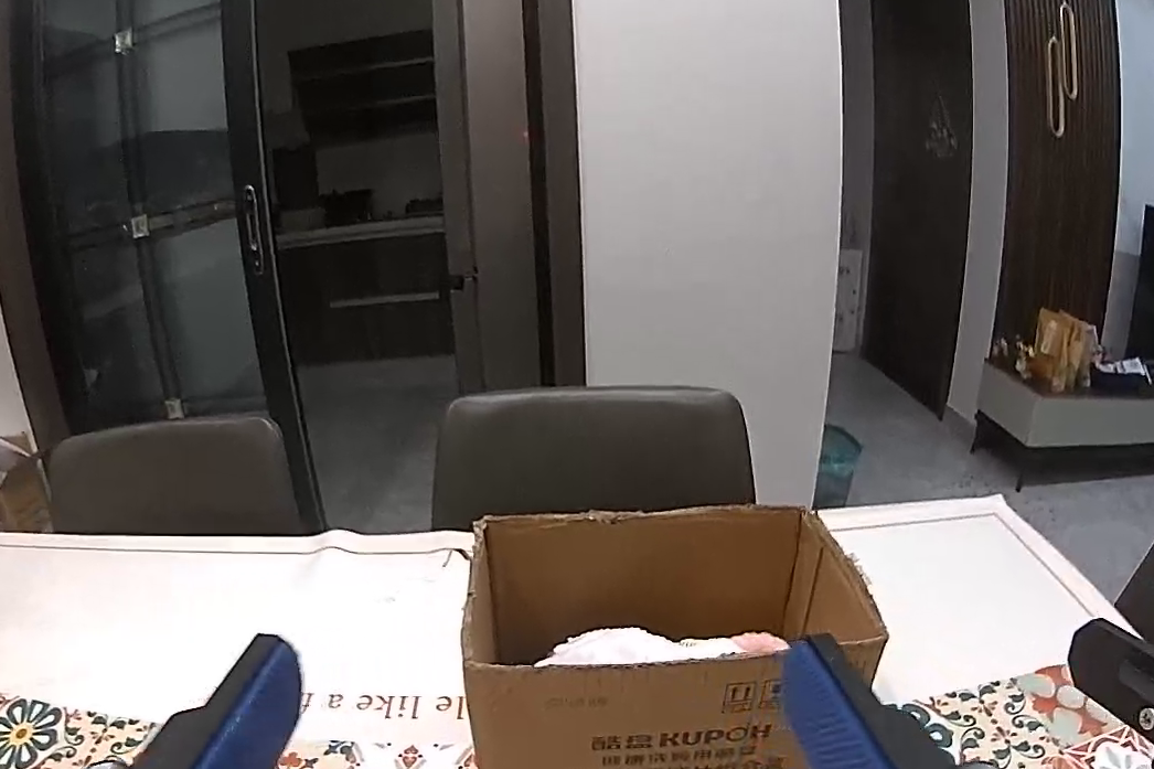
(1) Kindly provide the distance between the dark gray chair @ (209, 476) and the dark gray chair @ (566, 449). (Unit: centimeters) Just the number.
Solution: 43.9
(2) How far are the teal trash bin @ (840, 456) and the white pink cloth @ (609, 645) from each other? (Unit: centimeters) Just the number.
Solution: 168.9
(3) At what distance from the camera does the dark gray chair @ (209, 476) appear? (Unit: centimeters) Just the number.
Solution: 76.3
